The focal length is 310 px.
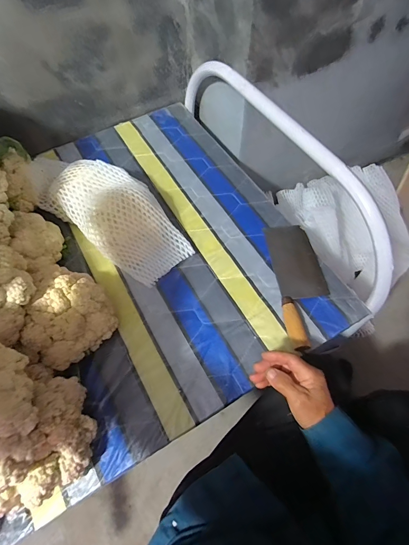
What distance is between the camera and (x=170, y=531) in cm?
44.9

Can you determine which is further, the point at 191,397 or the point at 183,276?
the point at 183,276

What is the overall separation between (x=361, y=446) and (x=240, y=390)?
0.663ft

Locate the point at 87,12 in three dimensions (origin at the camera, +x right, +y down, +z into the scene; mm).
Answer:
(-261, -579, 701)

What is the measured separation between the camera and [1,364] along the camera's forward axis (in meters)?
0.41

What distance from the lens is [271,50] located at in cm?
72.6

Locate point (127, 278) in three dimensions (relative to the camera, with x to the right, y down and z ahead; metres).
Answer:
(-0.165, 0.013, 0.669)

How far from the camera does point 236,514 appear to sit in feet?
1.41

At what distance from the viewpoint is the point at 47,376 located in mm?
506

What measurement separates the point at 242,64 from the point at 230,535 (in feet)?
2.93

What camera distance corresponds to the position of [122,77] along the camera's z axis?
33.26 inches

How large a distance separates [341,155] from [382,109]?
222mm

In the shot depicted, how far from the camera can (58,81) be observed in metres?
0.77

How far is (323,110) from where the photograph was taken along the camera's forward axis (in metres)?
1.20

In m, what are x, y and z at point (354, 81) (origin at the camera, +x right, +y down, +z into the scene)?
(0.511, -0.651, 1.072)

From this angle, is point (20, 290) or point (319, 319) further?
point (319, 319)

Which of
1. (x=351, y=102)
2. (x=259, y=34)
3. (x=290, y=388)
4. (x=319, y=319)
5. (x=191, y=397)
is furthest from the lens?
(x=351, y=102)

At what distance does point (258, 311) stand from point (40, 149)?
718mm

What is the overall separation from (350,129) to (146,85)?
820 mm

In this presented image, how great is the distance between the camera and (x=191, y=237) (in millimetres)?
716

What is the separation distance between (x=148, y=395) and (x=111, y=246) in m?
0.29

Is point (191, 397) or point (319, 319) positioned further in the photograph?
point (319, 319)

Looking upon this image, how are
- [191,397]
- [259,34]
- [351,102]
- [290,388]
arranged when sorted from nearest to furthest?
[290,388]
[191,397]
[259,34]
[351,102]
